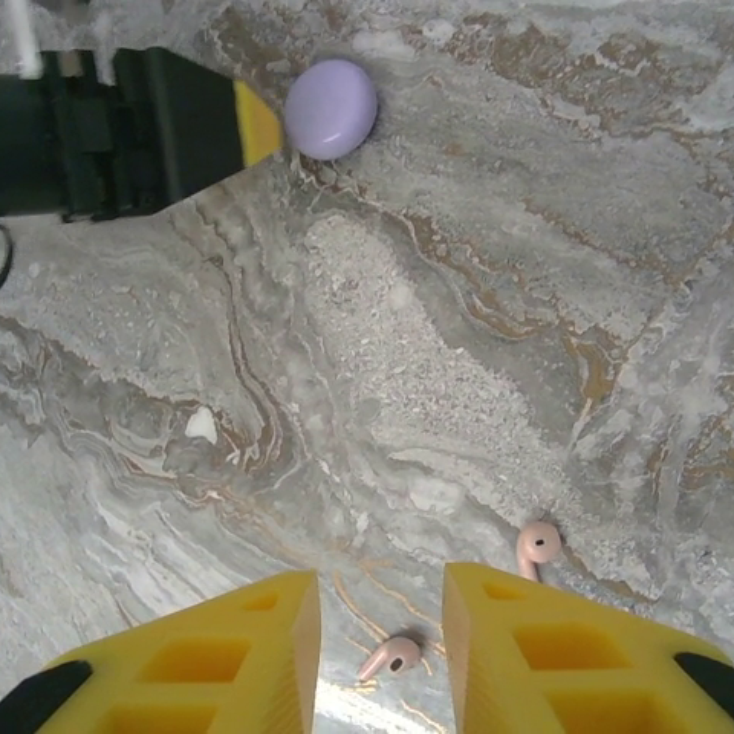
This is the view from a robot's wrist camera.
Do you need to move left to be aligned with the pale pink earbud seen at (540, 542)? no
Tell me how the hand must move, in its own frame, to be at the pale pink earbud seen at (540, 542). right: 2.6 inches; down: 3.6 inches; forward: 4.5 inches
